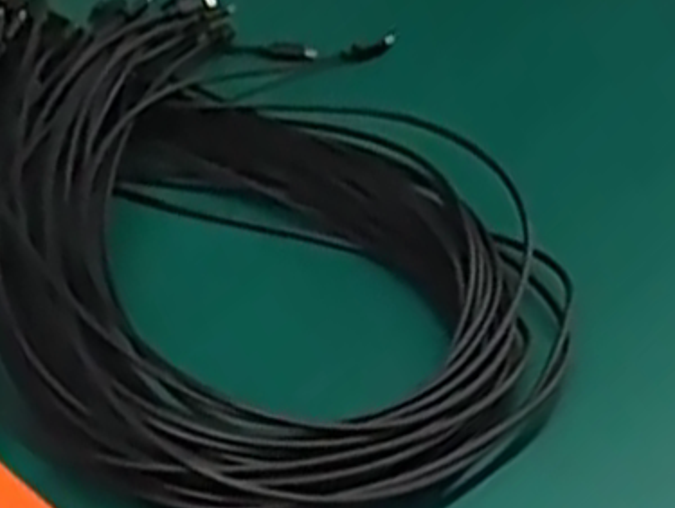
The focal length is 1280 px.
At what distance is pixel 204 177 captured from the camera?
0.645 m

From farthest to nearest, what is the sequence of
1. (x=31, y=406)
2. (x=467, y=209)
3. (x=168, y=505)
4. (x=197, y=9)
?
(x=197, y=9)
(x=467, y=209)
(x=31, y=406)
(x=168, y=505)

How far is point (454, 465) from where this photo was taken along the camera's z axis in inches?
19.33

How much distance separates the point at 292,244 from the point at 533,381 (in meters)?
0.150

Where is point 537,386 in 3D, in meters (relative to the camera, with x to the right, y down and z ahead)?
(0.083, 0.055, 0.529)

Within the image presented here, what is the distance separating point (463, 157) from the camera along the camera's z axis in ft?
2.014

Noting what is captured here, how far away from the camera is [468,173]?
60.6cm

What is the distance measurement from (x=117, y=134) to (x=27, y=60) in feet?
0.264

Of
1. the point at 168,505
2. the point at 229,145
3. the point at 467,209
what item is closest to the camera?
the point at 168,505

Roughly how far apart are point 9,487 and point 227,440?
12.0 centimetres

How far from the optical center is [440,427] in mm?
482

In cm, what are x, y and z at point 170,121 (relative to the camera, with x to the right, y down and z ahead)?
(-8.7, -6.9, 67.7)

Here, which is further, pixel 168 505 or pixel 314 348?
pixel 314 348

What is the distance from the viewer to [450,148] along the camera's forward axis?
0.621 m

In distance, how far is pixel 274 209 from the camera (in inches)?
24.55

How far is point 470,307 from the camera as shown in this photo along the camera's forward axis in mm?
538

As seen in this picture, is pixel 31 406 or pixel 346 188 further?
pixel 346 188

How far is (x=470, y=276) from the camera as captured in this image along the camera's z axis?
1.827 ft

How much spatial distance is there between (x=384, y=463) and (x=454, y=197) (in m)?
0.166

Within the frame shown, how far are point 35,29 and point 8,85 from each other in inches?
2.29

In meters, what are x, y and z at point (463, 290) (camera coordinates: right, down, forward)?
(0.054, 0.016, 0.551)

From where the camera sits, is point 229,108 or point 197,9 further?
point 197,9

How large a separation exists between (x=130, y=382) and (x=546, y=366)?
0.173m
